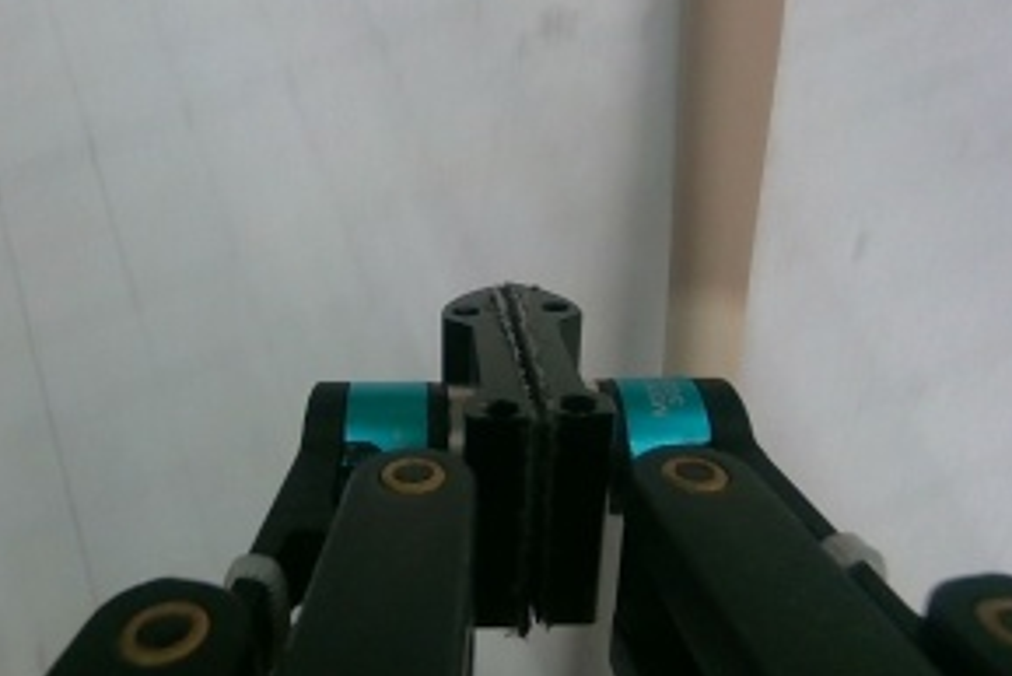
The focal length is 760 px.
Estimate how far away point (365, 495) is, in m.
0.066
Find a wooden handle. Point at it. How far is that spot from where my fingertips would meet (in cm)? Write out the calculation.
Where the fingertips would meet: pixel (486, 369), depth ≈ 11.2 cm
Wooden handle: pixel (726, 117), depth ≈ 16.9 cm
Forward = object depth - fingertip depth = 16.9 - 11.2 = 5.7 cm
Right of the fingertips ≈ 5.8 cm
Down from the fingertips ≈ -5.3 cm
Total distance = √(forward² + right² + down²) = √(5.7² + 5.8² + (-5.3)²) = 9.7 cm
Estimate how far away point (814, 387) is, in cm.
15.1
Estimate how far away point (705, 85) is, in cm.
17.2
